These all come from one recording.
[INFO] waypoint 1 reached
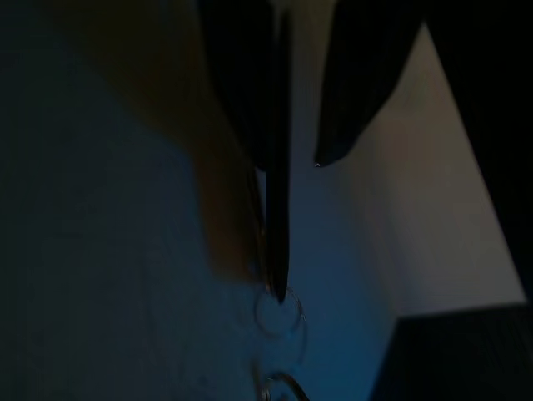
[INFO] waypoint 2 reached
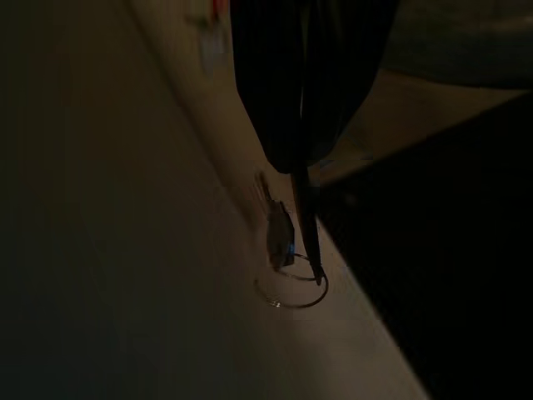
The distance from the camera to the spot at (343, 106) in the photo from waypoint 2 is 74 millimeters.
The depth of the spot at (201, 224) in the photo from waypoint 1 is 104 millimeters.
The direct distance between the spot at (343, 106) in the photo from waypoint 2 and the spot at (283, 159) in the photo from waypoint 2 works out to 21 millimeters.
